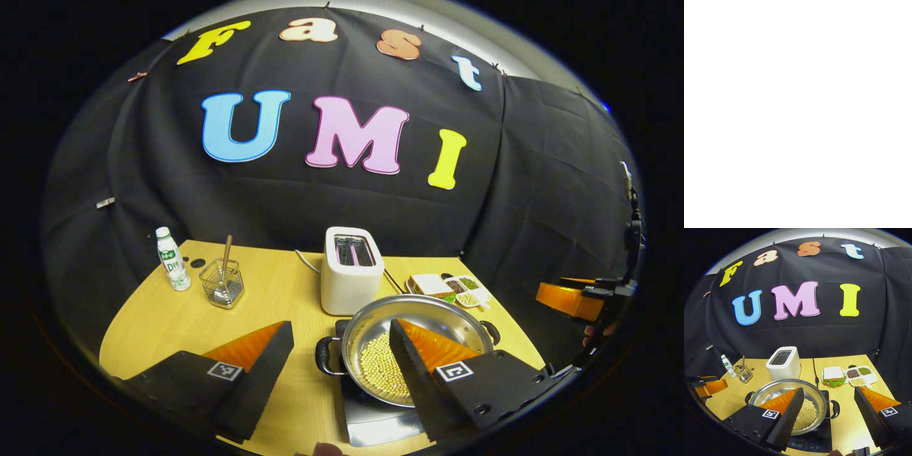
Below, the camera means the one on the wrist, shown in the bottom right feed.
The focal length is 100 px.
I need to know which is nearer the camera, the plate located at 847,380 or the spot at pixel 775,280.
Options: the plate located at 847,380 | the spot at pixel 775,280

the plate located at 847,380

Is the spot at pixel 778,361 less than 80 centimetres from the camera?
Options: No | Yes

Yes

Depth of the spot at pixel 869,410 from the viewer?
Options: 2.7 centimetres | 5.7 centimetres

5.7 centimetres

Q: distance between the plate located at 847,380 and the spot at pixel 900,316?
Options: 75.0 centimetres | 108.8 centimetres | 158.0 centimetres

75.0 centimetres

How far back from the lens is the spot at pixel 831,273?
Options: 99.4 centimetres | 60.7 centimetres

60.7 centimetres

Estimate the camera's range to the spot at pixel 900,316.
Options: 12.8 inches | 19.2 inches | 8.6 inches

19.2 inches

